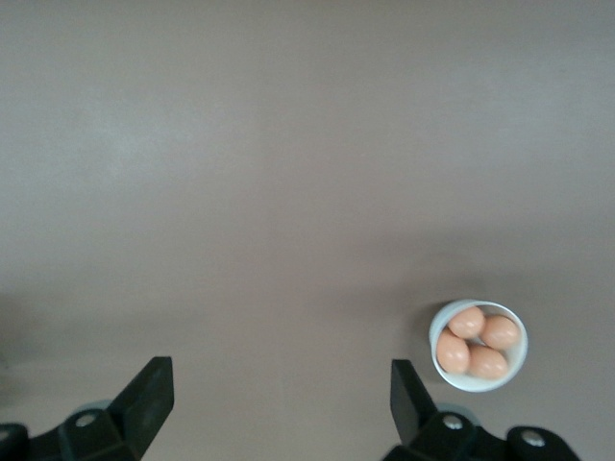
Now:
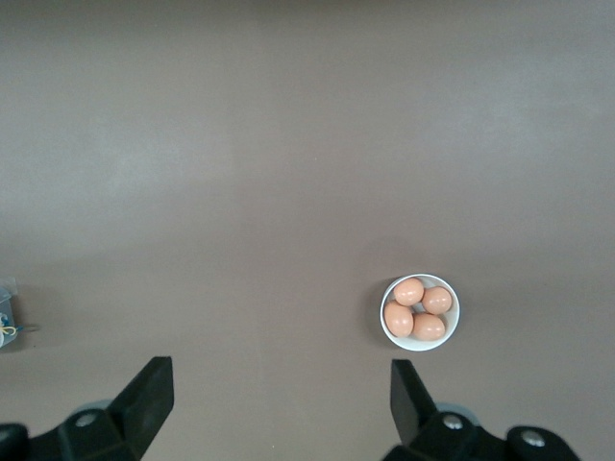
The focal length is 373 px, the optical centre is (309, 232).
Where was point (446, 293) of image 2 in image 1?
[512, 325]
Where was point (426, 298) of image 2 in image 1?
[487, 330]
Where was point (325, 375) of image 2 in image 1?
[357, 409]
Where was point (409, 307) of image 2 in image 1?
[466, 339]
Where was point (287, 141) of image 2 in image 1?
[329, 131]
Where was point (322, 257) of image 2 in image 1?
[363, 274]
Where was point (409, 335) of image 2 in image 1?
[464, 372]
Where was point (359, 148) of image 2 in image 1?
[417, 144]
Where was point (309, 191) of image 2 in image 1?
[353, 194]
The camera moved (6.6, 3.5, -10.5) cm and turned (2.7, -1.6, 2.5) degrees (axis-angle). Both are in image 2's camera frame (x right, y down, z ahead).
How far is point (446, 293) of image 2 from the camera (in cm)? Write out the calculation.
Same point in image 1: (512, 325)
Lens distortion: small
With the camera's turn undone = (512, 325) rotated by (-2.7, 1.6, -2.5) degrees = (533, 336)
Parallax in x = 533 - 446 = 87 px
Pixels from centre = 533 - 309 = 224 px
Depth = (focal length * move right - pixels from centre * move ahead) / parallax = (373 * 6.6 - 224 * (-10.5)) / 87 = (2461.8 - (-2352)) / 87 = 4813.8 / 87 = 55.3 cm
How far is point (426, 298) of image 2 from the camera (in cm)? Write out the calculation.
Same point in image 1: (487, 330)
Lens distortion: small
With the camera's turn undone = (487, 330) rotated by (-2.7, 1.6, -2.5) degrees = (507, 342)
Parallax in x = 507 - 426 = 81 px
Pixels from centre = 507 - 309 = 198 px
Depth = (focal length * move right - pixels from centre * move ahead) / parallax = (373 * 6.6 - 198 * (-10.5)) / 81 = (2461.8 - (-2079)) / 81 = 4540.8 / 81 = 56.1 cm
